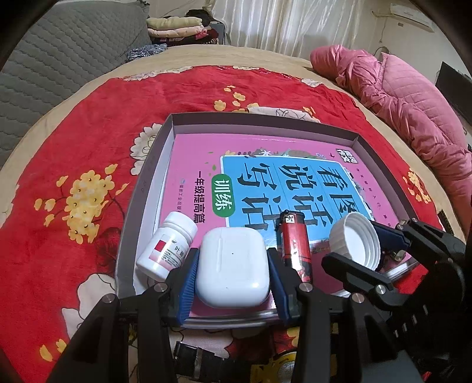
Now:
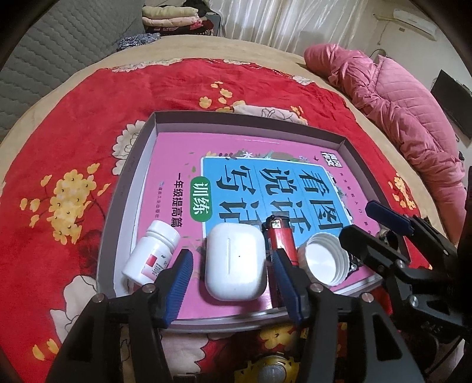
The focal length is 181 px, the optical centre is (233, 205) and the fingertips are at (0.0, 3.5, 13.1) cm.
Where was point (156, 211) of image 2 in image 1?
[178, 207]
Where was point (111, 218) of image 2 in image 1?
[131, 216]
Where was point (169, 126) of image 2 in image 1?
[186, 128]
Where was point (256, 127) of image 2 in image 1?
[272, 126]
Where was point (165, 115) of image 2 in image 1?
[182, 117]
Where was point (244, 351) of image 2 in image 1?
[269, 348]
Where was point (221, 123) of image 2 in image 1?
[238, 123]
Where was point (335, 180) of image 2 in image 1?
[352, 175]
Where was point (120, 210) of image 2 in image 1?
[140, 207]
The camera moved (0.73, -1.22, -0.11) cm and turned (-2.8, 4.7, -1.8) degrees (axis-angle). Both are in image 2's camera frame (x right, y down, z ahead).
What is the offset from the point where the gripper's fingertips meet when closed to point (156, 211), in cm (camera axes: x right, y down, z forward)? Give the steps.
In image 1: (178, 207)
Lens distortion: small
Corrected for the turn = (178, 207) rotated by (2.8, -4.7, 1.8) degrees = (161, 196)
Shift in y = 196 - 211 = -15 px
Pixels from centre = 196 - 205 = -9 px
Depth = (focal length * move down - pixels from centre * move ahead) / shift = (181 * (-1.22) - (-9) * (-0.11)) / (-15) = (-220.82 - 0.99) / (-15) = -221.81 / (-15) = 14.8 cm
Right of the camera ~ -6.7 cm
Down from the camera ~ 0.4 cm
From the fingertips = (right, down, depth) - fingertips = (-6.7, 0.4, 14.8) - (0.0, 3.5, 13.1) = (-6.7, -3.1, 1.7) cm
Is that point where the fingertips would close? no
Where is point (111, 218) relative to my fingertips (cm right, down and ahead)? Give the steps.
In image 1: (131, 216)
Lens distortion: too large to triangulate
Depth by eye ~ 11.1 cm
Right of the camera ~ -9.0 cm
Down from the camera ~ 0.9 cm
From the fingertips = (right, down, depth) - fingertips = (-9.0, 0.9, 11.1) - (0.0, 3.5, 13.1) = (-9.0, -2.6, -2.0) cm
Is that point where the fingertips would close? no
